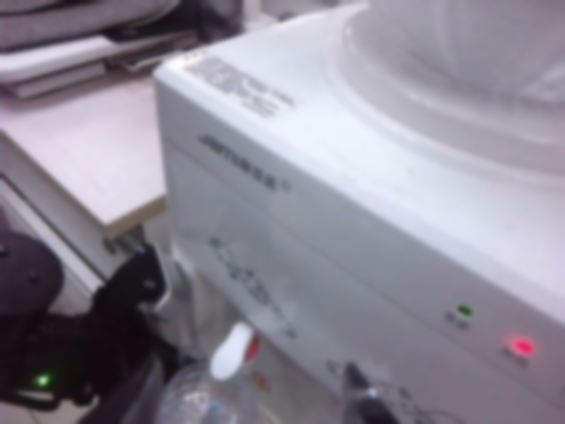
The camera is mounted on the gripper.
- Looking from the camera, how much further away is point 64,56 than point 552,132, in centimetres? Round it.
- Around 35 centimetres deeper.
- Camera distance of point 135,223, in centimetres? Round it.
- About 44 centimetres from the camera.
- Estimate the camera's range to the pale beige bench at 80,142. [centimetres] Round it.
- Around 50 centimetres.
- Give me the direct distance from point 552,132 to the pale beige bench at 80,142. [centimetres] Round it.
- About 50 centimetres apart.
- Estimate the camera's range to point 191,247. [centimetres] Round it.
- 30 centimetres, roughly.
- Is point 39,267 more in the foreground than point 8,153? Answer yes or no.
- yes
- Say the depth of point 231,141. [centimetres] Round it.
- 21 centimetres from the camera.
